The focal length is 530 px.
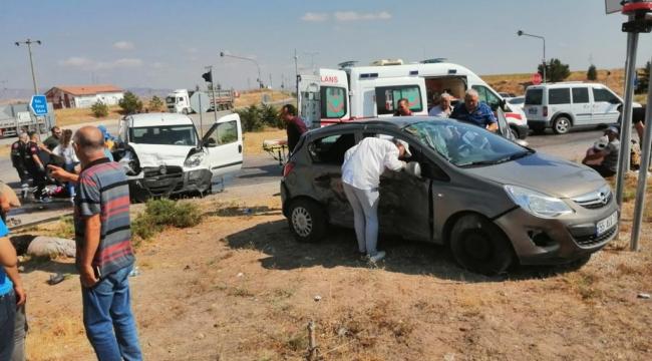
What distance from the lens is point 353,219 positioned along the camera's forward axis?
6227 mm

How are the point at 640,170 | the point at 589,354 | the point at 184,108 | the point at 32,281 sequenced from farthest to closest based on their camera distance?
1. the point at 184,108
2. the point at 32,281
3. the point at 640,170
4. the point at 589,354

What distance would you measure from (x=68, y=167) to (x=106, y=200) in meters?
8.81

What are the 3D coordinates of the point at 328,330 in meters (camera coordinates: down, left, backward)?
(1.20, -0.02, -4.25)

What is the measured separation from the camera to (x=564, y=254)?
15.4 ft

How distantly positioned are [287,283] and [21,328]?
8.57 ft

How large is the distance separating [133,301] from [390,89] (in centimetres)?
951

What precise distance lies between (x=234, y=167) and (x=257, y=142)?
11.2 meters

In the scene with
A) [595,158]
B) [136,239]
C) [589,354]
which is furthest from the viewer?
[595,158]

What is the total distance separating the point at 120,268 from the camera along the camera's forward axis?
11.5 ft

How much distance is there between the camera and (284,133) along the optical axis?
1054 inches

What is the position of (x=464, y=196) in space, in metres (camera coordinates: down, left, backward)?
(0.15, -1.32, -5.05)

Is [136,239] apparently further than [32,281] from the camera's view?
Yes

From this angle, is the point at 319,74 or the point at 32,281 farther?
the point at 319,74

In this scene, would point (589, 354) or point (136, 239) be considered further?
point (136, 239)

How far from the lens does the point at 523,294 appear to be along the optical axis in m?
4.53

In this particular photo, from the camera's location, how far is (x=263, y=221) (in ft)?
26.9

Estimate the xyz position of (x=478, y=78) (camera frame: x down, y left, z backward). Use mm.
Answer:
(-2931, -4404, -15234)

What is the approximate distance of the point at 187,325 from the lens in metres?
4.82

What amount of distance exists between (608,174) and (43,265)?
903 cm

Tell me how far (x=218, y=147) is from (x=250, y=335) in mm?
8037

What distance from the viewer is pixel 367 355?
3783mm

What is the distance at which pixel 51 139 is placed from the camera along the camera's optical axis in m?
14.4
